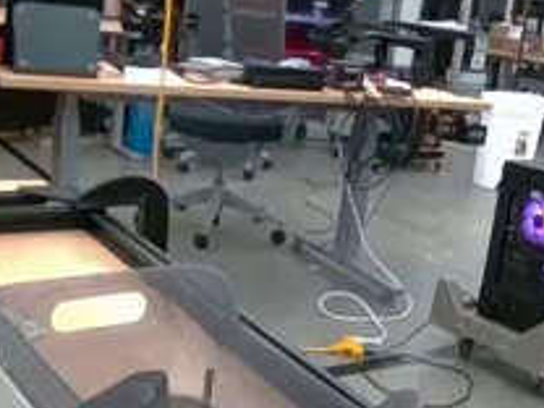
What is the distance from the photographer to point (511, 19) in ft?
14.682

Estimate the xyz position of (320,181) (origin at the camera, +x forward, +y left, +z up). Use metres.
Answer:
(4.235, -0.240, 0.105)

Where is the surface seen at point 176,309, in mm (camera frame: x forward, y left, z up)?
(510, 58, -64)

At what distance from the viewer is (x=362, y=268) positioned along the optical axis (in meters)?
2.964

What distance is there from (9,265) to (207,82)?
1.858m

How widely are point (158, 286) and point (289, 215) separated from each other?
10.079 feet

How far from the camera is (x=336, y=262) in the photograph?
9.799ft

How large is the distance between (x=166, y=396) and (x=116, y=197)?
753 mm

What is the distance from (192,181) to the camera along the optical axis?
3821 millimetres

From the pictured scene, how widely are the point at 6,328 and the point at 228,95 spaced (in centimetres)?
201.3

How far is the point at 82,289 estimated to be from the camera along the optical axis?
46.3 cm

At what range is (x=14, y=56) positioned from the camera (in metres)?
2.162

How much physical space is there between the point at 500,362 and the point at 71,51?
148.5 centimetres

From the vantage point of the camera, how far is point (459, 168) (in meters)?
4.681

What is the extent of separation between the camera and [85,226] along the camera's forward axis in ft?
2.674

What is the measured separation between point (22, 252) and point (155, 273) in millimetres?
282

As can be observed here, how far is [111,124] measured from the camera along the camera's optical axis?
11.979 feet

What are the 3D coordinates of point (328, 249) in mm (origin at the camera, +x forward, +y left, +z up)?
(3177, -210, -175)
